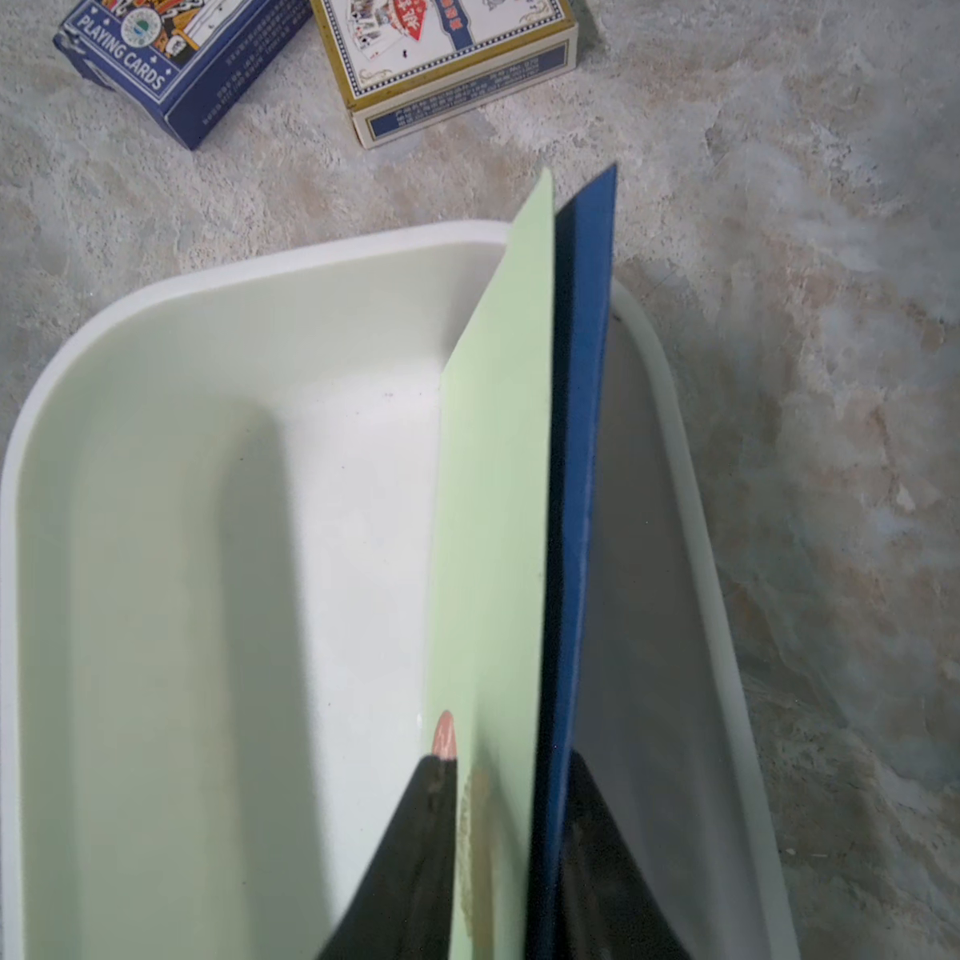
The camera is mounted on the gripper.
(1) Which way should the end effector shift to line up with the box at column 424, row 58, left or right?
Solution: Left for the box at column 424, row 58.
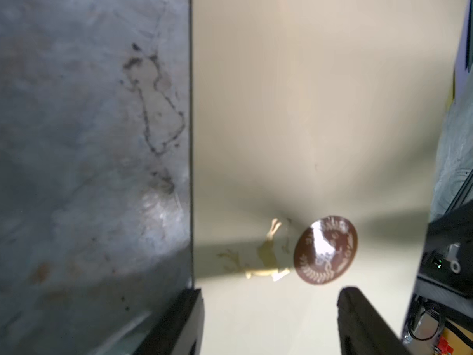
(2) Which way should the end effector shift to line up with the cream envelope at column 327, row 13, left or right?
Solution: Right for the cream envelope at column 327, row 13.
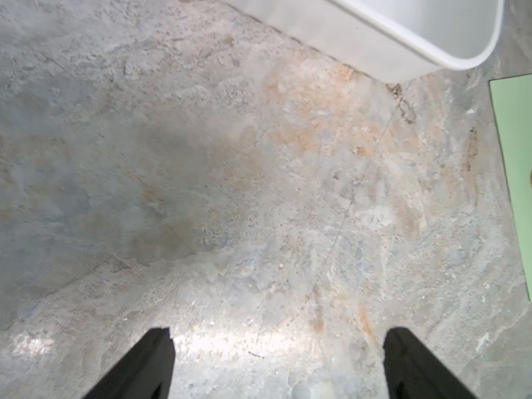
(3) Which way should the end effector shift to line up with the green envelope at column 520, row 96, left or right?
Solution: Right for the green envelope at column 520, row 96.
